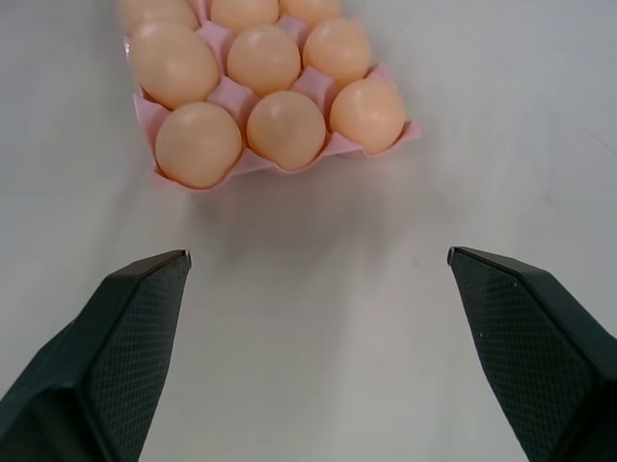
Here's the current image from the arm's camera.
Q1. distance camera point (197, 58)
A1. 16.8 cm.

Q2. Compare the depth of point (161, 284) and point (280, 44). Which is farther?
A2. Point (280, 44).

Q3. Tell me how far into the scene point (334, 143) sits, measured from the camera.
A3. 18.2 cm.

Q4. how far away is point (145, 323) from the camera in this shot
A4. 7.2 cm.

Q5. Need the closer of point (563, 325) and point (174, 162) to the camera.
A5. Point (563, 325).

